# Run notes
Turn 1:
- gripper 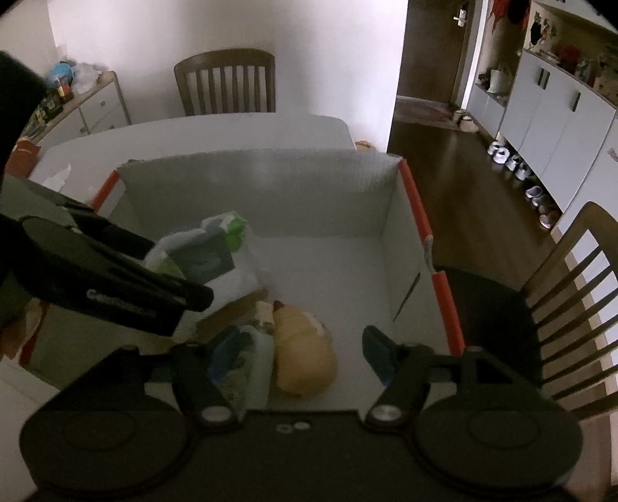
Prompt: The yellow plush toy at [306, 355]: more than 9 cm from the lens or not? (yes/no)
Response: Yes.

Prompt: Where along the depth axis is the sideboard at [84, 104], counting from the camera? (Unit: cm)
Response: 77.6 cm.

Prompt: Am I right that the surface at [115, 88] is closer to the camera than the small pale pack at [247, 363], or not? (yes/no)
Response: No.

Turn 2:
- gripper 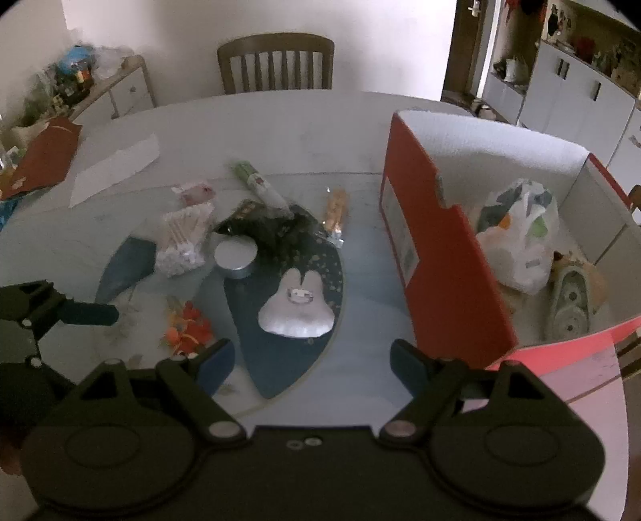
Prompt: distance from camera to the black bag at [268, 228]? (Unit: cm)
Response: Roughly 24.9 cm from the viewpoint.

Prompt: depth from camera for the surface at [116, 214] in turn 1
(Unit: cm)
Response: Depth: 23.5 cm.

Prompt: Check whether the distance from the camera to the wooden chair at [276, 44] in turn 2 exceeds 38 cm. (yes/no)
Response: Yes.

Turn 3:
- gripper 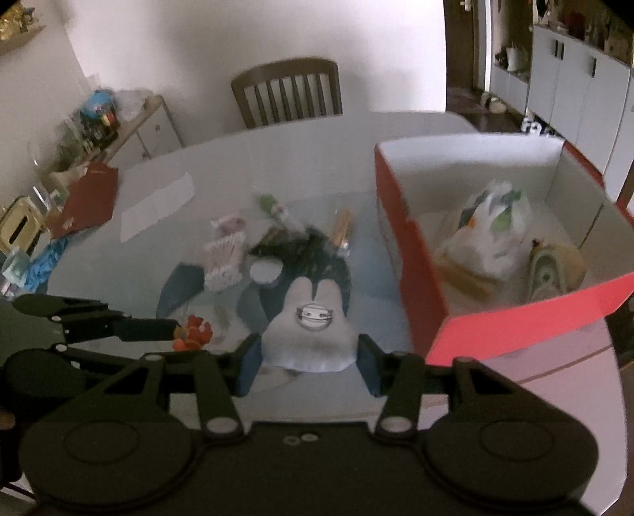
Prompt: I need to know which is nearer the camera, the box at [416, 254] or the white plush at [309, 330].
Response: The white plush is closest.

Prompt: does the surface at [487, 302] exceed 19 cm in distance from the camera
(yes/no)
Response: Yes.

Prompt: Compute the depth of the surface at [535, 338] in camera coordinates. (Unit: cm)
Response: The depth is 20.7 cm.

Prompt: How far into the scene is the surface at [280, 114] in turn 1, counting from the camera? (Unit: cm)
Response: Roughly 51.3 cm.

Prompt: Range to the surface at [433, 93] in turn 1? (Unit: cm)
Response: About 235.4 cm from the camera.

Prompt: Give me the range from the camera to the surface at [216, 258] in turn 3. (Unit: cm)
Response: About 35.1 cm from the camera.

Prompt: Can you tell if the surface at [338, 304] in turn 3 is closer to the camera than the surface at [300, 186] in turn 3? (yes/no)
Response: Yes.

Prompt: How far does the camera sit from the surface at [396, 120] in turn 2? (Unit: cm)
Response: It's about 21.4 cm away.

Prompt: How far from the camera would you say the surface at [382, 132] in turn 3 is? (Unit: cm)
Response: About 51.0 cm.

